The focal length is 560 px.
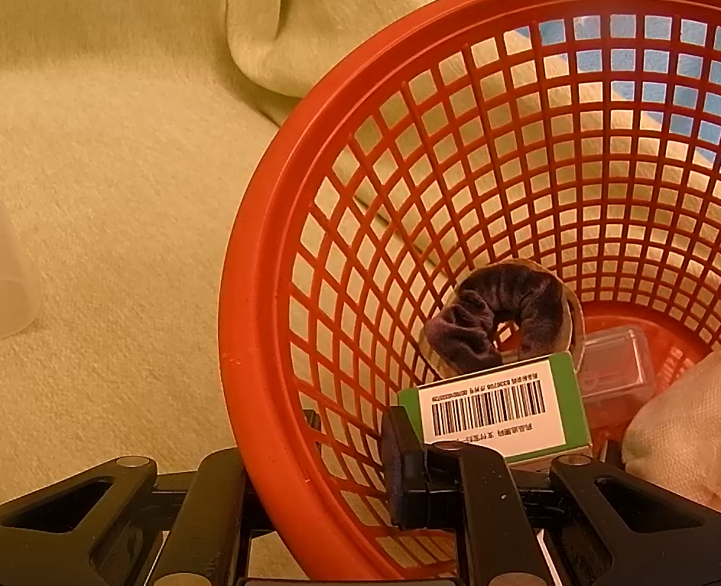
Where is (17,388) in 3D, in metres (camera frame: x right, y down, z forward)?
(-0.141, 0.039, 0.207)

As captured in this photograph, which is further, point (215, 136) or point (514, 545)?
point (215, 136)

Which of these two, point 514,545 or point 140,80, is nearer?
point 514,545

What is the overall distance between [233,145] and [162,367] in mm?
264

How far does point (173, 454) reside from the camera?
0.219 m

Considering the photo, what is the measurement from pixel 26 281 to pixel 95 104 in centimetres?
23.5

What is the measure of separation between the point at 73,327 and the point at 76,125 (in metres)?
0.217

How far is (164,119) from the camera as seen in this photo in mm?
451

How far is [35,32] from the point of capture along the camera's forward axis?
0.425 m

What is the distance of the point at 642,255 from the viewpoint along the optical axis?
9.16 inches

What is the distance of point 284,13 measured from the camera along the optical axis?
0.580m

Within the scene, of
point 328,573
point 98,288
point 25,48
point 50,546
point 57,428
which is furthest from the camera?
point 25,48

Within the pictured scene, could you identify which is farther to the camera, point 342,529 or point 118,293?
point 118,293

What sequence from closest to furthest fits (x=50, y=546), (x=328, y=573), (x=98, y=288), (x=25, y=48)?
(x=50, y=546), (x=328, y=573), (x=98, y=288), (x=25, y=48)

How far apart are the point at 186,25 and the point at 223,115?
0.399ft

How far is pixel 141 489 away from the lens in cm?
7.8

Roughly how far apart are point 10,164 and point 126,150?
9.1cm

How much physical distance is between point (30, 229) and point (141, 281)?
7.3 centimetres

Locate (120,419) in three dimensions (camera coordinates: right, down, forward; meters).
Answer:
(-0.099, 0.052, 0.220)

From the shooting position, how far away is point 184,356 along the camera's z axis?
0.864 ft

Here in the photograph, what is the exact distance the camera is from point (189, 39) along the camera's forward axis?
0.539 metres

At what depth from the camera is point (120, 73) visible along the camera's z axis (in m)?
0.491

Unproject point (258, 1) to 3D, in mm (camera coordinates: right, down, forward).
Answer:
(-103, -312, 555)
